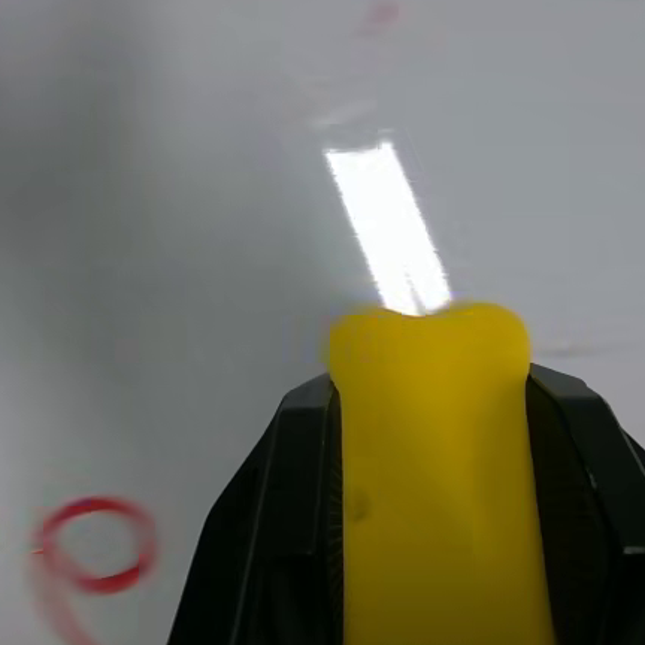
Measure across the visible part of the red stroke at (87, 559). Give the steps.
Real size ≈ 3.0 cm
Edges: (54, 629), (117, 499)
Size in the image = √((117 - 54)² + (629 - 499)²) = 144 px
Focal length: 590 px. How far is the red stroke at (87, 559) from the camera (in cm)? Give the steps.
Distance from the camera = focal length · real size / size in the image = 590 · 3.0 / 144 = 12.3 cm
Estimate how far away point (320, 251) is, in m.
0.145
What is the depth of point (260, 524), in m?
0.063
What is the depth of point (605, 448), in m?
0.069
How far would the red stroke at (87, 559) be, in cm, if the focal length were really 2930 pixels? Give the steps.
Distance from the camera = focal length · real size / size in the image = 2930 · 3.0 / 144 = 61.0 cm
